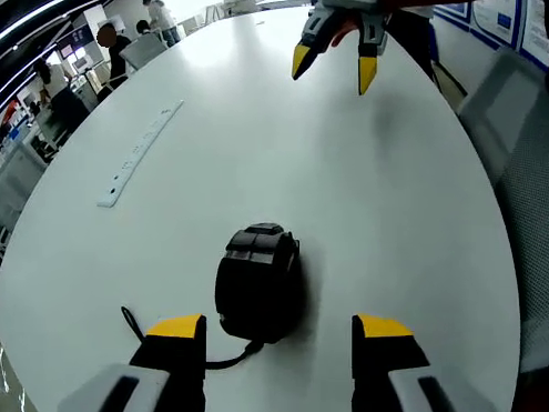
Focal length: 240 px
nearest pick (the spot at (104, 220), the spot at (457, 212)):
the spot at (457, 212)
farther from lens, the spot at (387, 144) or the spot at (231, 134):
the spot at (231, 134)
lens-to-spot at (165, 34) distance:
2.98 meters
